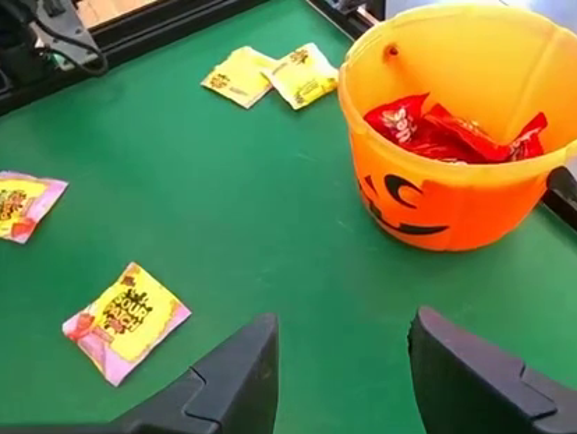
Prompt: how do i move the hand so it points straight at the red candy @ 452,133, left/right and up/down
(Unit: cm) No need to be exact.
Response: right by 11 and up by 1

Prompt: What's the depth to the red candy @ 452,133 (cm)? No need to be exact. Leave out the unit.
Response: 38

